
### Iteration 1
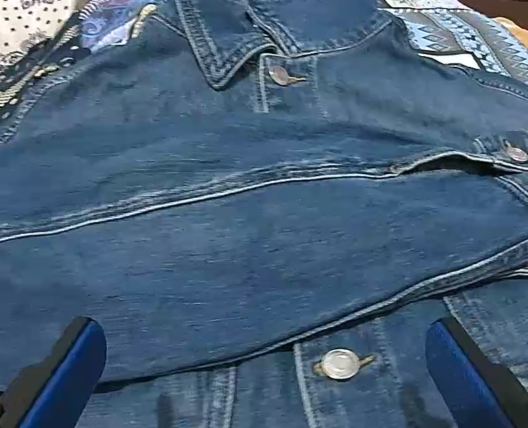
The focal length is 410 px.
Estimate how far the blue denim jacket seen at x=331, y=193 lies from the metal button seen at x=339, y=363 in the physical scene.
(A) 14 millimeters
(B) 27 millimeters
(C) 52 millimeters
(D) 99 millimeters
D

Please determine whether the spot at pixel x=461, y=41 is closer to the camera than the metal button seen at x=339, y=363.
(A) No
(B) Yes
A

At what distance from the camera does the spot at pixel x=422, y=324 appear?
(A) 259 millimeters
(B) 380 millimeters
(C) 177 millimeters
C

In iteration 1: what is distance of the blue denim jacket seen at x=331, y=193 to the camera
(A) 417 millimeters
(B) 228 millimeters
B

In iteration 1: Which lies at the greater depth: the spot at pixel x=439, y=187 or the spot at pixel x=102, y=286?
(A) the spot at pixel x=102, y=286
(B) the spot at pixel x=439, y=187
B


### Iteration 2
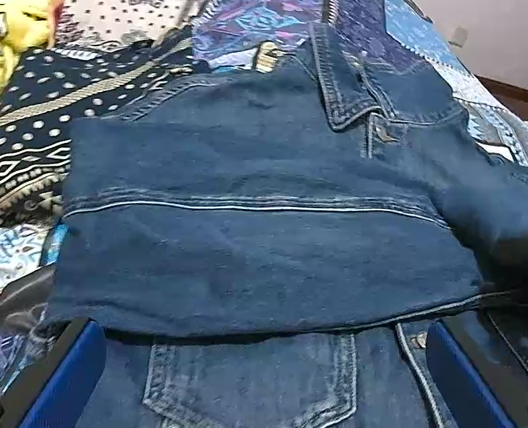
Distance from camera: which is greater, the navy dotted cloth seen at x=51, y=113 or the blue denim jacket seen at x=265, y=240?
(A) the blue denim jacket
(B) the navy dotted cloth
B

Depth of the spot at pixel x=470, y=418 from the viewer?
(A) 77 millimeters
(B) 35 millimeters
A

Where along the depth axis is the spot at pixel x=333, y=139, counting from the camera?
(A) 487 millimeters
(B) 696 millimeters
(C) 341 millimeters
C


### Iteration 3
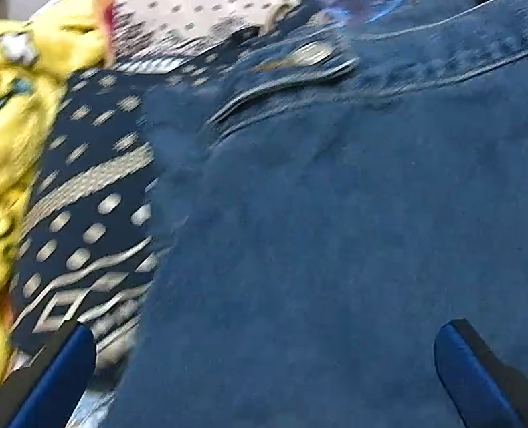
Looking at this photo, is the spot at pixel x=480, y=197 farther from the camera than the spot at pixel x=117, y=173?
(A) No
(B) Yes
A


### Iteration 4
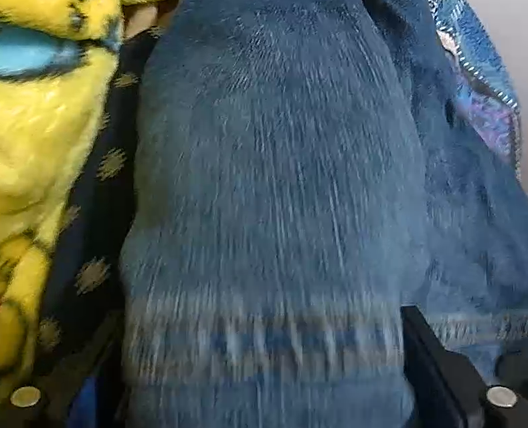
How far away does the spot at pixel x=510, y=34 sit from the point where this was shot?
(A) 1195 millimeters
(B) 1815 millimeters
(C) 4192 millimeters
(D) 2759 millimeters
A

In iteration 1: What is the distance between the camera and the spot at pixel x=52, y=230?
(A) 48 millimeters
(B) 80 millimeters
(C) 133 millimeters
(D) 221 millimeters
D

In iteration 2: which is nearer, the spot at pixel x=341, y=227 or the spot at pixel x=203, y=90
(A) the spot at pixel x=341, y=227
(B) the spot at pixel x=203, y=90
A

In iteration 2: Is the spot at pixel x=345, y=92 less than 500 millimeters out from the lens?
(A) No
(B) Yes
B

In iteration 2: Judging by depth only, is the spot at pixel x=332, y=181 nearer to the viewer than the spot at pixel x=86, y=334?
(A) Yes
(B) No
B

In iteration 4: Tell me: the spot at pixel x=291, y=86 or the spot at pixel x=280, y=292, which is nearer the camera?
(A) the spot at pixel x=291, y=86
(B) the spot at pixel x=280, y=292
B

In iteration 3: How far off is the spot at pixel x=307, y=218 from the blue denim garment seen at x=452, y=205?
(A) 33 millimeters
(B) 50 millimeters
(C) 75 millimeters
B

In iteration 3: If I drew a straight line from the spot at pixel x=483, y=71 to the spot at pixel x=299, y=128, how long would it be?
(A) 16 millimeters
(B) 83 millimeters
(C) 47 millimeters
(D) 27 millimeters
B

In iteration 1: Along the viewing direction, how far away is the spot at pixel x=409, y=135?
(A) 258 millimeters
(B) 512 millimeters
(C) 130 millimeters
A

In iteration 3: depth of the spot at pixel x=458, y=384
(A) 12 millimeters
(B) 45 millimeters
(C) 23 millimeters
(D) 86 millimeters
D

